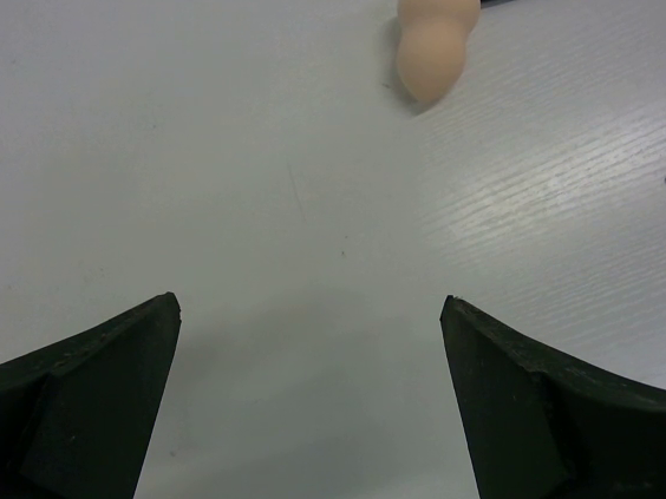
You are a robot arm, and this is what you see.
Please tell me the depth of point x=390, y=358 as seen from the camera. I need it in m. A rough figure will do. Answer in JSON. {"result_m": 0.24}
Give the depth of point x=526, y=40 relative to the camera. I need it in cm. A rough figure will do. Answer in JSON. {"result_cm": 24}
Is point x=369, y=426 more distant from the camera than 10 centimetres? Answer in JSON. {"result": true}
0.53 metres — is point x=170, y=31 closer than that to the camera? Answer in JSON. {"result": true}
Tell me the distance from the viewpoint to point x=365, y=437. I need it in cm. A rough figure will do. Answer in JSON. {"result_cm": 24}
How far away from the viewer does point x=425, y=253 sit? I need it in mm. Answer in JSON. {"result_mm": 242}
